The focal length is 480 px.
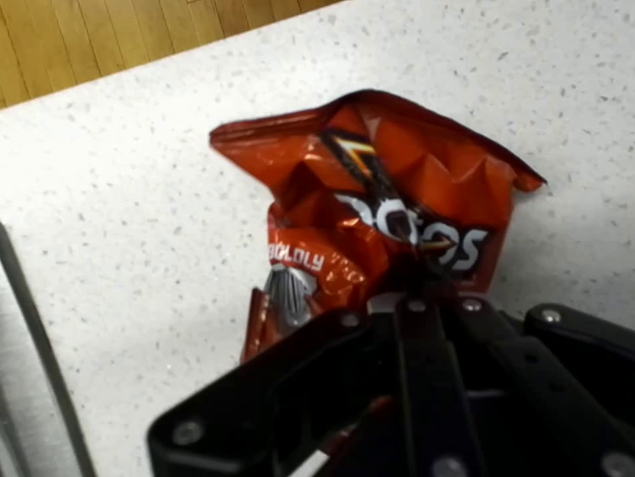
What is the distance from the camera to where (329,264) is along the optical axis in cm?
15.3

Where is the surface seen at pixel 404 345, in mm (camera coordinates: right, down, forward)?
(18, 23, 102)

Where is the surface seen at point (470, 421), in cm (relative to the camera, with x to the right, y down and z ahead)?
(2.5, 2.9, 7.7)

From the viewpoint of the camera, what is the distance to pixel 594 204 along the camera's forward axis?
200mm

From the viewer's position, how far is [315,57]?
203mm

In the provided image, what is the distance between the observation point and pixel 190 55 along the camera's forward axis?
207mm

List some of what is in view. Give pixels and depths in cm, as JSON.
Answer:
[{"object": "bag", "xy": [325, 179], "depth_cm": 15.7}]

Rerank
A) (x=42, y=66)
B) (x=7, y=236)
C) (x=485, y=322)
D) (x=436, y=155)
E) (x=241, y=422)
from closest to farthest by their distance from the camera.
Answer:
(x=241, y=422), (x=485, y=322), (x=436, y=155), (x=7, y=236), (x=42, y=66)

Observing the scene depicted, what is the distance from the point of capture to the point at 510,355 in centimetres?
9.7

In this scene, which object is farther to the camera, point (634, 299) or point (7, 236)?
point (7, 236)

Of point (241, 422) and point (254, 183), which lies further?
point (254, 183)

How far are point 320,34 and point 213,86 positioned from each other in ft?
0.166

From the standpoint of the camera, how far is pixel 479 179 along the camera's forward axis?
0.510ft

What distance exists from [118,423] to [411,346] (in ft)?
0.605

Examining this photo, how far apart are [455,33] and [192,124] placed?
118 millimetres

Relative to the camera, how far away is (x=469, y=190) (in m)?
0.155

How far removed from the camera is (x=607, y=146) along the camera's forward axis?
196 mm

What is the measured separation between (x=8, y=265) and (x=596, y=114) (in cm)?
26.5
